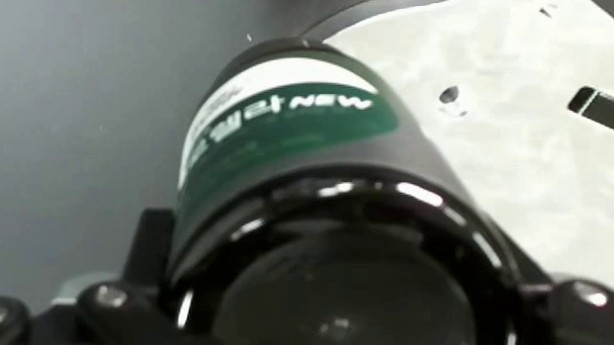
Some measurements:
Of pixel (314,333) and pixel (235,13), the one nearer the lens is pixel (314,333).
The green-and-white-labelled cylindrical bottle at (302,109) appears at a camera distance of 6.0 in.
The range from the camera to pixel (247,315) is 5.1 in.
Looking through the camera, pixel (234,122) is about 6.2 in away.
